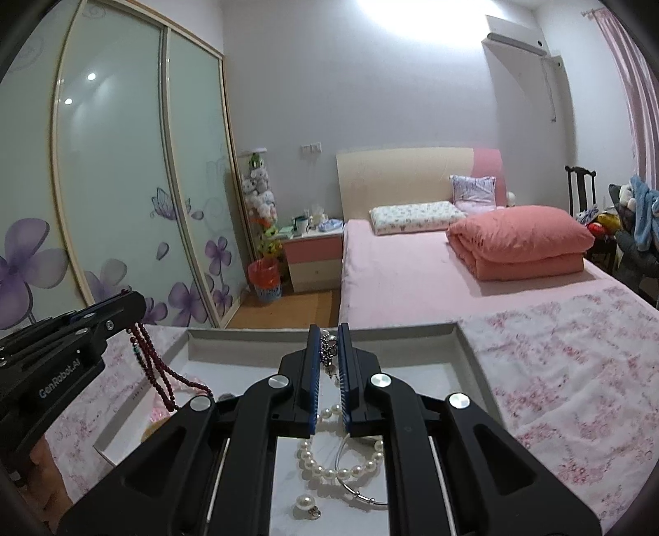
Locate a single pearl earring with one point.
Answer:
(306, 503)

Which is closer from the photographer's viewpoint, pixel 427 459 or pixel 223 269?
pixel 427 459

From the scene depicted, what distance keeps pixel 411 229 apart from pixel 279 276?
103.1 cm

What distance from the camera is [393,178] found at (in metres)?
1.871

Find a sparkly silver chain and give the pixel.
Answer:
[328,349]

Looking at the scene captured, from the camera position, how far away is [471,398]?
0.574 feet

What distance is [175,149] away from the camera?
119.2cm

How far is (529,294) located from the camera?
0.772 m

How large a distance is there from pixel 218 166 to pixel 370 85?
138.4 centimetres

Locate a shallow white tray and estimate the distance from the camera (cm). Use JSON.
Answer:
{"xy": [462, 344], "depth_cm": 21.7}

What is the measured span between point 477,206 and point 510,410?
1.893 metres

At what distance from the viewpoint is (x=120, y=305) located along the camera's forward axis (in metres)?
0.108

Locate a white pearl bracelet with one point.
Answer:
(334, 466)

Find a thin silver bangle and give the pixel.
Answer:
(361, 494)

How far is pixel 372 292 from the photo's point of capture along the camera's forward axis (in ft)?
3.332

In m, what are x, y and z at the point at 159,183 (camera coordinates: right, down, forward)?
(-0.937, -0.468, 1.123)

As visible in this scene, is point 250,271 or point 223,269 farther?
point 250,271

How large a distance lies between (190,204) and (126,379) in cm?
140.0

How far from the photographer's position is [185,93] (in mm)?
1205

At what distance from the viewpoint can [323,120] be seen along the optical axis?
1.810 meters

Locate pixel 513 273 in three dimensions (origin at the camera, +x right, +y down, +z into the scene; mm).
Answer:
(770, 22, 857)

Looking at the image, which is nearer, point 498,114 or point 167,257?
point 167,257
